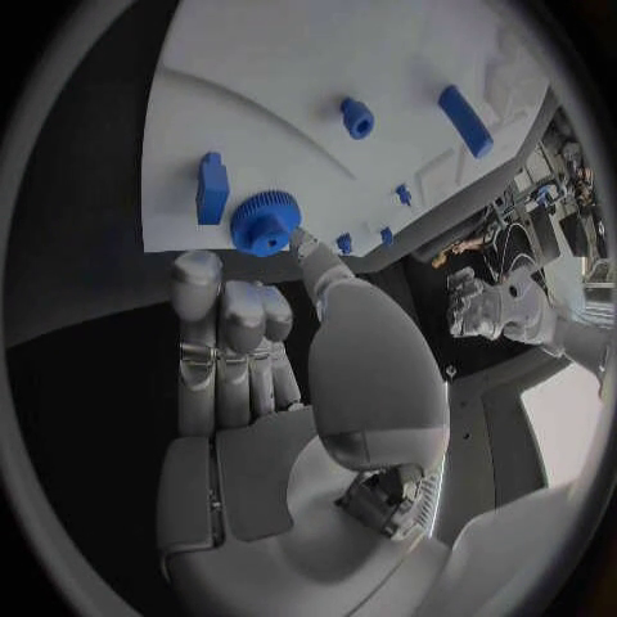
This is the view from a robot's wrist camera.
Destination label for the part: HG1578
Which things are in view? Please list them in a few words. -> Robotic hands, blue parts, white surface, cables
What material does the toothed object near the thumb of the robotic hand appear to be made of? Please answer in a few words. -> Apparently plastic
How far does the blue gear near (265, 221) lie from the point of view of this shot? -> 11.6cm.
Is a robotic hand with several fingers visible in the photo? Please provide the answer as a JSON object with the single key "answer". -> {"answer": "yes"}
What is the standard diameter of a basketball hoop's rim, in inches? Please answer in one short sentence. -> A standard basketball rim has an inside diameter of 18 inches.
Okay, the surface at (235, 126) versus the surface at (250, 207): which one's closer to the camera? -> The surface at (235, 126).
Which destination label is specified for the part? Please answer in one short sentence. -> The destination label specified for the part is HG1578.
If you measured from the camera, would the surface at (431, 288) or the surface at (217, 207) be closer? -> The surface at (217, 207).
